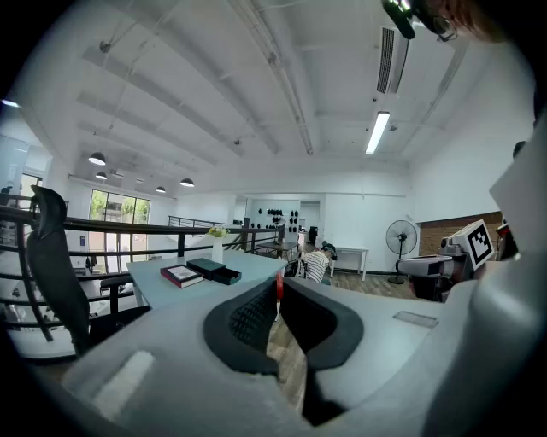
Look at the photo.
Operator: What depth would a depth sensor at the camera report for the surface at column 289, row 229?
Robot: Roughly 5.81 m
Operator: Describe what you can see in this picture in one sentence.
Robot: A wide-angle view over a black-fingered gripper shows a bright white room with a pale blue table holding a few dark items, a black office chair, metal railings, a standing fan and a person in a striped top.
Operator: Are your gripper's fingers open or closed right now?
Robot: Nearly closed, with a narrow gap
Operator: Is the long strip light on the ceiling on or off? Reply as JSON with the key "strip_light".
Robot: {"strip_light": "on"}
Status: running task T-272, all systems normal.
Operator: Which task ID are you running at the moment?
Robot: I am running task T-272.
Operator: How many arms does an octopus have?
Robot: An octopus has eight arms.
